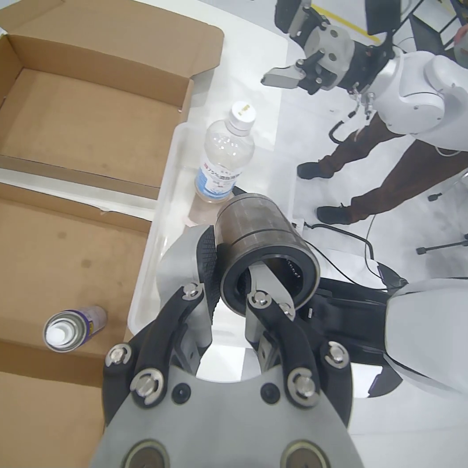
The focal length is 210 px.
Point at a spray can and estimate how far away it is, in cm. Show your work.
Position in the image: (69, 329)
Opposite edges: (66, 310), (83, 343)
Size in the image = sqrt((83 - 66)**2 + (343 - 310)**2) = 37 px
Real size ~ 4.1 cm
Depth = focal length * real size / size in the image = 210 * 4.1 / 37 = 23.3 cm
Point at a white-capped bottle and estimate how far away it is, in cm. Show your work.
Position in the image: (228, 143)
Opposite edges: (204, 146), (251, 157)
Size in the image = sqrt((251 - 204)**2 + (157 - 146)**2) = 48 px
Real size ~ 6.4 cm
Depth = focal length * real size / size in the image = 210 * 6.4 / 48 = 28.0 cm
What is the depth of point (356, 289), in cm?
88.2
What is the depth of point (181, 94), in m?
0.385
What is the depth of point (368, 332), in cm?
80.1
